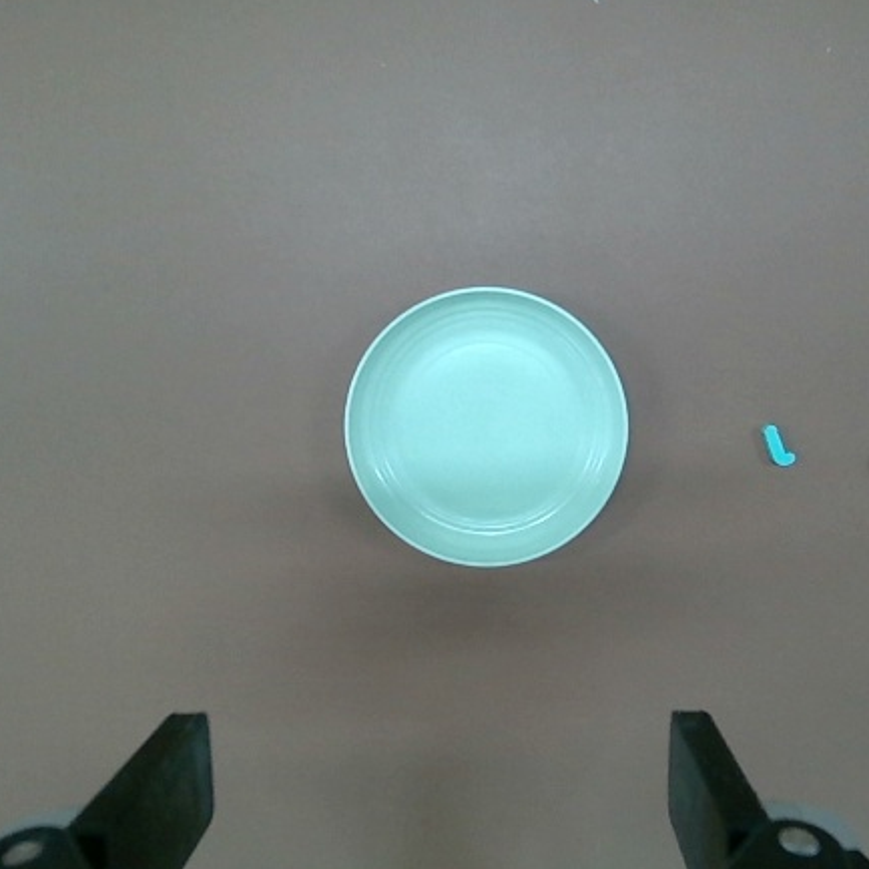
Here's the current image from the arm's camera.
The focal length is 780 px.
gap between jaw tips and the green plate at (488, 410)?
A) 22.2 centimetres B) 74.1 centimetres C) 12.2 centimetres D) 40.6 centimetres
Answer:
D
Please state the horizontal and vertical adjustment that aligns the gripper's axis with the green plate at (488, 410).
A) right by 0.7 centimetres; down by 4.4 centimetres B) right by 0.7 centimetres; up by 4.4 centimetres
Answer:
B
